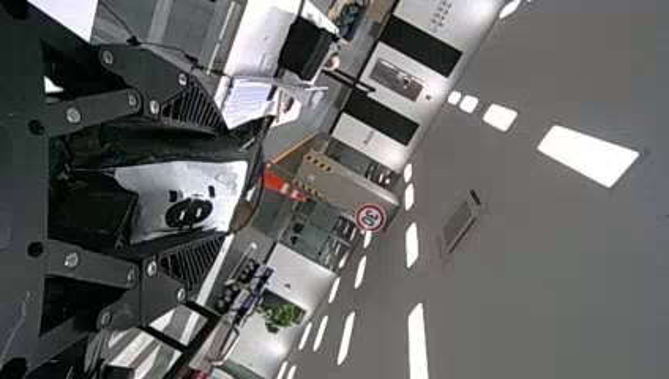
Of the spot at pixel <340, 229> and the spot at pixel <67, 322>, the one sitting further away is the spot at pixel <340, 229>.
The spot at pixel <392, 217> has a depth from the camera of 7.92 m.
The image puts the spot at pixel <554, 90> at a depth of 3.70 m.
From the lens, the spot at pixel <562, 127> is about 3.13 m away.
